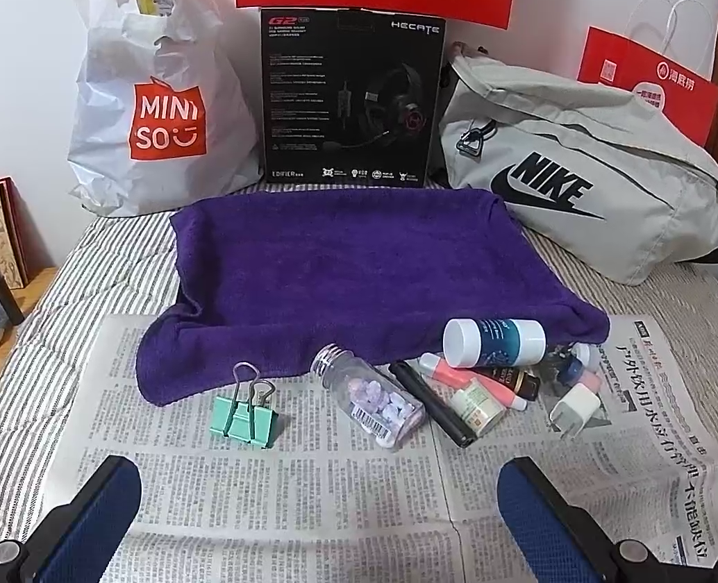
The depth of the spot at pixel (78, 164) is 43 centimetres.
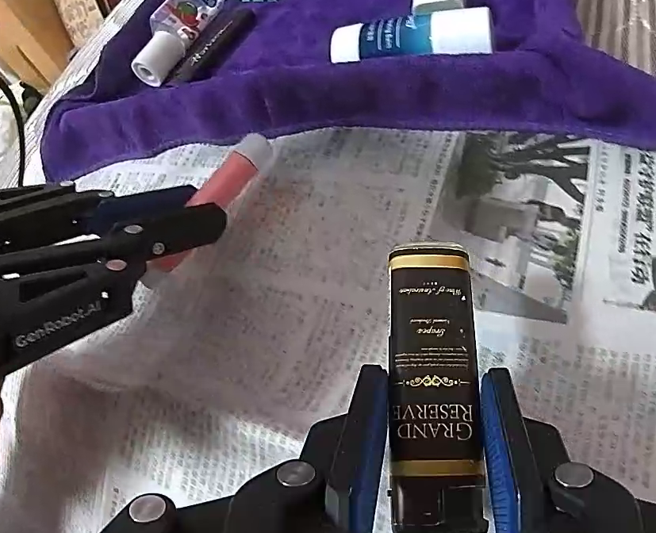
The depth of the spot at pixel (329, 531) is 7 centimetres.
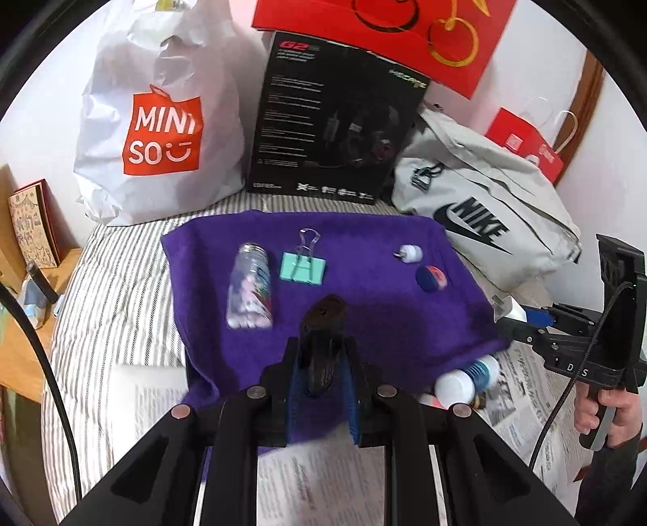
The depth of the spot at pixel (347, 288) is 26 centimetres.
